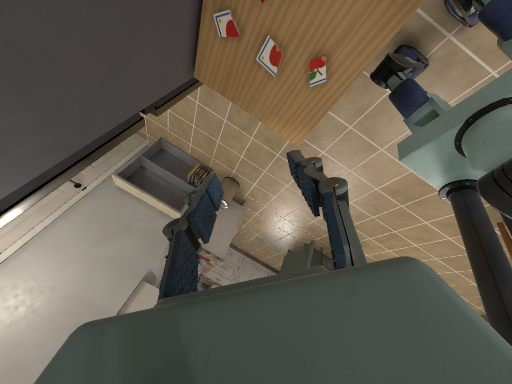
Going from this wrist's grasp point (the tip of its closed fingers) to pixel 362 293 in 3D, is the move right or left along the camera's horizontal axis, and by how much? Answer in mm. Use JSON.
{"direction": "right", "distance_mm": 23}

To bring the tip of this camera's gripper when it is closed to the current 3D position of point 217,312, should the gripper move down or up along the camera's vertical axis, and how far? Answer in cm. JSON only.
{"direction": "down", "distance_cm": 3.7}

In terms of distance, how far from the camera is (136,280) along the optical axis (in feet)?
5.912

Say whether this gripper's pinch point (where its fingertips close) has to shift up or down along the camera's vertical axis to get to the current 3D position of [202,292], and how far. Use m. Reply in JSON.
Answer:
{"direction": "down", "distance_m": 0.039}

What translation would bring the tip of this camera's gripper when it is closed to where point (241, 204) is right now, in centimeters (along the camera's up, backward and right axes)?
(-20.0, -268.4, -22.0)

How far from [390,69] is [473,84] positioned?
0.715 meters

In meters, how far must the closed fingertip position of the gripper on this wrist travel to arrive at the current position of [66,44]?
0.398

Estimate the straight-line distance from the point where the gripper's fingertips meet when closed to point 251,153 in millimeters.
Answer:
1871

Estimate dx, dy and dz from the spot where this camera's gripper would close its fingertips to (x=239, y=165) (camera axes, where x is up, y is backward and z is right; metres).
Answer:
(0.306, -2.042, -0.194)

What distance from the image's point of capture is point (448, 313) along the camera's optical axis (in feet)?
0.103

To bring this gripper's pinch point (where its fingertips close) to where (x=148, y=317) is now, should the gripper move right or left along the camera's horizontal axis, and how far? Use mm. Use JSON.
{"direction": "left", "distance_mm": 25}

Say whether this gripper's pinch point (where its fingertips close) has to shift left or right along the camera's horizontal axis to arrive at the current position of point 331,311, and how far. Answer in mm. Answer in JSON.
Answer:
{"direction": "right", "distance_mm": 17}

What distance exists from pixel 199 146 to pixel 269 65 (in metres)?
1.854

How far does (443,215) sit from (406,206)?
28.8cm

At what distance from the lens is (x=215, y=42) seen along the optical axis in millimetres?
551

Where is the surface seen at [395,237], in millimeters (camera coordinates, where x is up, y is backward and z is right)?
(-514, -2104, 1576)

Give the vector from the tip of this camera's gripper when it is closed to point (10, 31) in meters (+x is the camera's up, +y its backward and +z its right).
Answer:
(0.196, -0.068, -0.312)

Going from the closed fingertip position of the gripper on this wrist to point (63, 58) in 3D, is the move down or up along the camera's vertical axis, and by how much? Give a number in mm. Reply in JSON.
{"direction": "up", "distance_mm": 209}

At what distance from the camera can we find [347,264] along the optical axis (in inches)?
2.75

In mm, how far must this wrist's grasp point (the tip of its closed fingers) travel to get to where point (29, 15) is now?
379
